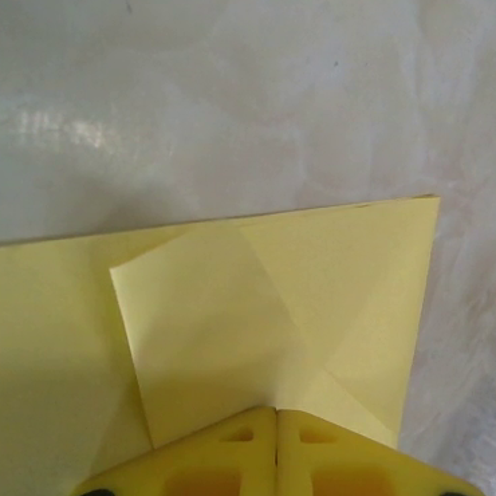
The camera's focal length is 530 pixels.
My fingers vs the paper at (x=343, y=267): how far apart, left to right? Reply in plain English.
Roughly 1.2 cm to the right for the paper at (x=343, y=267).
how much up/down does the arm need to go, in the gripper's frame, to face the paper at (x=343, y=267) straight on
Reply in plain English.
It's 2.5 cm up.
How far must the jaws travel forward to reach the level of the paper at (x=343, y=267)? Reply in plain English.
I'd say 1.7 cm.
